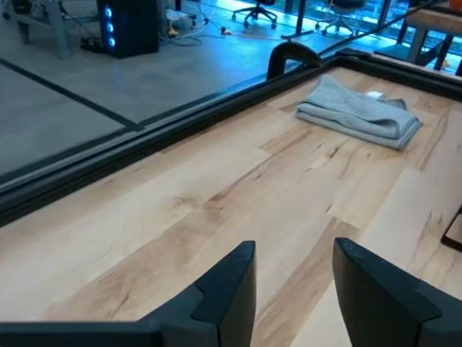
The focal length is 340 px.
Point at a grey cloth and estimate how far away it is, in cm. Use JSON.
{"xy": [375, 120], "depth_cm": 46.1}
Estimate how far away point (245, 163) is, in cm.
37.6
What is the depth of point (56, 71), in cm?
276.4
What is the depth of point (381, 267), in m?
0.083
